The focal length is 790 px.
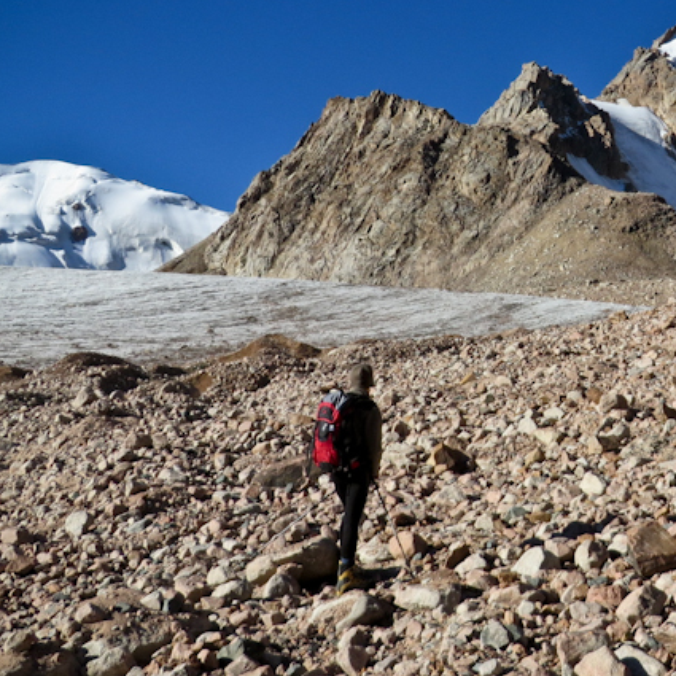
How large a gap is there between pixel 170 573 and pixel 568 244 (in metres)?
55.6

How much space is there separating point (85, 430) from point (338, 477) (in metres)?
5.07

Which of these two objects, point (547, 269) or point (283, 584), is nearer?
point (283, 584)

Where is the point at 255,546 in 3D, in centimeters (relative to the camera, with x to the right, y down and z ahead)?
(-64, 168, 670)

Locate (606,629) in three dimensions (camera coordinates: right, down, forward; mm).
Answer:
(1508, 1621, 4371)

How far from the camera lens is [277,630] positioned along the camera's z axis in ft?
17.5

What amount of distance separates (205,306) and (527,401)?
2249cm

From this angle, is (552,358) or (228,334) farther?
(228,334)

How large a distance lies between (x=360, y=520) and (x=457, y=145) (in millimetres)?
70113

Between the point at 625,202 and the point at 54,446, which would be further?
the point at 625,202

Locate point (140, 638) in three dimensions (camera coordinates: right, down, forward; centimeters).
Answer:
(-120, 187, 528)

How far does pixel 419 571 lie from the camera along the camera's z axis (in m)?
5.76

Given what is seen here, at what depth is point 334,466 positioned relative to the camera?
605 centimetres

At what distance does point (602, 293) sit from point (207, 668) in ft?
122

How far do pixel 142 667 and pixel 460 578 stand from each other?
204 cm

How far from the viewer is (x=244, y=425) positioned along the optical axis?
390 inches

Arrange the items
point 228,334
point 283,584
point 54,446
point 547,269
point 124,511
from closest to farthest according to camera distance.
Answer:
point 283,584 → point 124,511 → point 54,446 → point 228,334 → point 547,269

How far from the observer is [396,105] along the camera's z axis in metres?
77.3

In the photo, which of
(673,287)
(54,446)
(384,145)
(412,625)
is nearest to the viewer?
(412,625)

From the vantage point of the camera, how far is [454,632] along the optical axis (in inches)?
184

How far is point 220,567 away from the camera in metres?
6.22

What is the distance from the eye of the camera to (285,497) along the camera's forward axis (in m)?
7.77

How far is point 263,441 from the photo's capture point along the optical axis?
30.4ft
